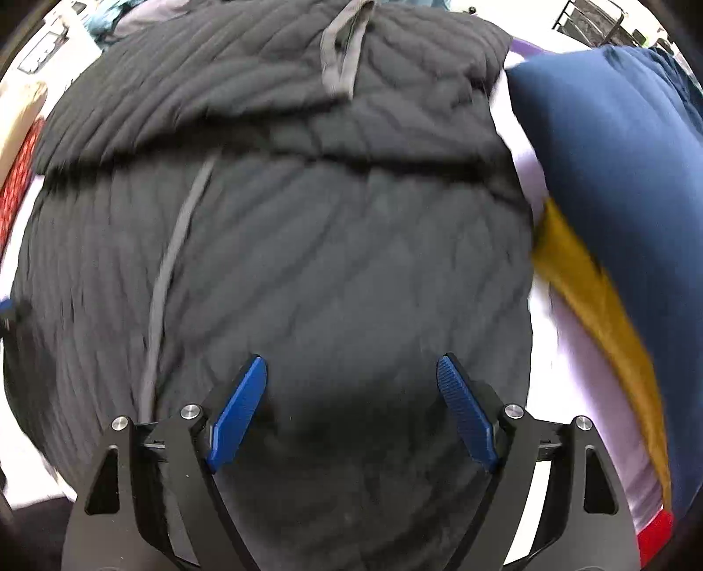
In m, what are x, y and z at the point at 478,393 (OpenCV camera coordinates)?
(0.046, 0.039, 0.083)

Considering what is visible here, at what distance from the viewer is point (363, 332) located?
0.431ft

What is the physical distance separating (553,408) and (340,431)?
156 mm

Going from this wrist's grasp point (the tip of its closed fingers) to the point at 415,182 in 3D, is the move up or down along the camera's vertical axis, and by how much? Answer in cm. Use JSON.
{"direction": "up", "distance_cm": 9.6}

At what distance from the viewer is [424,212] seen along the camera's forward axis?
0.480 ft

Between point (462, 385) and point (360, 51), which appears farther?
point (360, 51)

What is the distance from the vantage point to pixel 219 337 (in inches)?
5.06

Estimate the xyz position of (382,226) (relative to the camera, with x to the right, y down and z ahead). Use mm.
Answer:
(18, -31, 145)

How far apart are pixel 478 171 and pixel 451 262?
64 mm

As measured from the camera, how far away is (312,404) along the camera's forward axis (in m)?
0.122

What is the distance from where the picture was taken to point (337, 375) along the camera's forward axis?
0.126 metres

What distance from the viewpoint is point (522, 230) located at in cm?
14.2

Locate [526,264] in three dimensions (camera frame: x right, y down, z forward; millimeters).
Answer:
(109, -12, 140)

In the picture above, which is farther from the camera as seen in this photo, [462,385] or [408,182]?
[408,182]

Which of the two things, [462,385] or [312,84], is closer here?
[462,385]

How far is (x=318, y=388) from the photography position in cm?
12.4

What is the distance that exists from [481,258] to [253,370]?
0.429 feet

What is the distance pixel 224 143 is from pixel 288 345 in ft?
0.451

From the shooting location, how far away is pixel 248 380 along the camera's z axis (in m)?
0.098

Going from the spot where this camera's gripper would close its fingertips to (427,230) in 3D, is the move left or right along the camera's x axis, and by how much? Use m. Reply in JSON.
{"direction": "right", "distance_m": 0.042}

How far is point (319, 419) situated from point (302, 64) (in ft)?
0.686

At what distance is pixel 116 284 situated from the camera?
132mm

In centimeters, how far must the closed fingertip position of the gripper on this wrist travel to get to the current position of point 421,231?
7.7

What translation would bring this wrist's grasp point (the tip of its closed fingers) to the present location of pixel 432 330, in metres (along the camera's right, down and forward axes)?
(0.041, -0.013, 0.003)

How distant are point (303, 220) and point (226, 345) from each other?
79 mm
